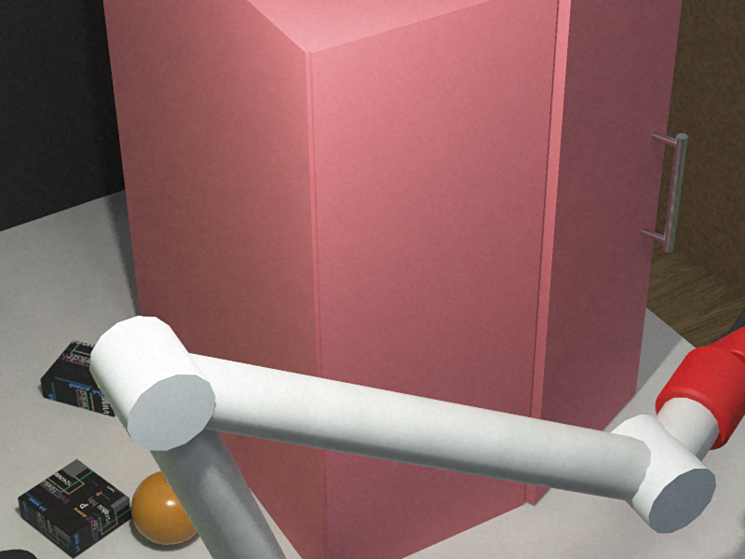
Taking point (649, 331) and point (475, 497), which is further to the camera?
point (649, 331)

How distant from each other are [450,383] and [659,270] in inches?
76.99

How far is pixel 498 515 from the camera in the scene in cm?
171.8

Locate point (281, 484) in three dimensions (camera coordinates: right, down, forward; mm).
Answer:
(-90, 203, 1656)

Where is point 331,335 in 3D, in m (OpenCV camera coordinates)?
(-0.036, 0.049, 1.449)

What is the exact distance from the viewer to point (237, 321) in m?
1.62

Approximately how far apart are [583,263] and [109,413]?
57.1 centimetres

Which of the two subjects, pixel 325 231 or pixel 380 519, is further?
pixel 380 519

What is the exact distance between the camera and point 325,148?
1331 mm

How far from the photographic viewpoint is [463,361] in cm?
155.8

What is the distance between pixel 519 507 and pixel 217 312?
373 mm

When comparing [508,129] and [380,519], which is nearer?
[508,129]

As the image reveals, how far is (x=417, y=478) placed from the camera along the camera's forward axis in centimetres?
161.7

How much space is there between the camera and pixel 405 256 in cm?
144.4

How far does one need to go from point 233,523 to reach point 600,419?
23.13 inches

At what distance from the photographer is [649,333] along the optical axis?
6.401ft

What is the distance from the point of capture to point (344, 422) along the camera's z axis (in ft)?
4.19

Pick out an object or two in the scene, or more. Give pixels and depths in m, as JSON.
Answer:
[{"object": "box", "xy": [74, 508], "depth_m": 1.689}]
